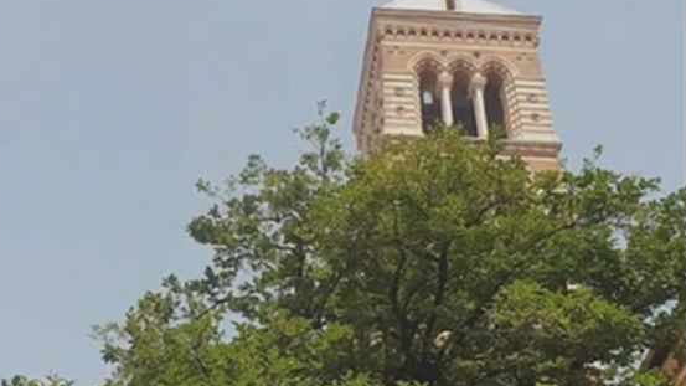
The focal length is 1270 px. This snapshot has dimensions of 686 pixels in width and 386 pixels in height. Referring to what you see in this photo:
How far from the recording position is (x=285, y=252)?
16952 millimetres

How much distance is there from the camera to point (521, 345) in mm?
14040

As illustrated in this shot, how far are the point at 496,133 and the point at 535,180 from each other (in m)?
0.77

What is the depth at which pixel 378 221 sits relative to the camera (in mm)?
15106

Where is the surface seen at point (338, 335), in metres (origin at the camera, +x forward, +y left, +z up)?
(14.16, 0.06, -1.60)

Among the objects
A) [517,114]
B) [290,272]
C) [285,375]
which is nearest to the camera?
[285,375]

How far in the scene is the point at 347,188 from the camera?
607 inches

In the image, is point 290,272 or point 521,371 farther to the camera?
point 290,272

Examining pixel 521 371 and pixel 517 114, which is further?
pixel 517 114

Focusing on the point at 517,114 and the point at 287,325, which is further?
the point at 517,114

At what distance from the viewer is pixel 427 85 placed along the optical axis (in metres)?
35.8

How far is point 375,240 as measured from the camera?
15.1 meters

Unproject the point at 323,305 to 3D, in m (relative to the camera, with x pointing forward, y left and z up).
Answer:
(15.95, 0.25, -1.42)

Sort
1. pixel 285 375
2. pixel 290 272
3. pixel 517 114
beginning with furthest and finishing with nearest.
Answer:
pixel 517 114
pixel 290 272
pixel 285 375

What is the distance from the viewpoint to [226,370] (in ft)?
44.0

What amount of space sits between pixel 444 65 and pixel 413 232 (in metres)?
21.0

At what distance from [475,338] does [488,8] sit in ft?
80.2

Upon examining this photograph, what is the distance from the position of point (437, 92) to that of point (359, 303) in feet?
68.2

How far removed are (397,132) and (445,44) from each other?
432 centimetres

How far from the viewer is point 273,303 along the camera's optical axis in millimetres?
16107

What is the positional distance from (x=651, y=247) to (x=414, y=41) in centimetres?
2157

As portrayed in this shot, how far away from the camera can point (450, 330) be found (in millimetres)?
14889

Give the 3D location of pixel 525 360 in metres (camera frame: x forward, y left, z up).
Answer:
(13.90, -1.99, -1.83)
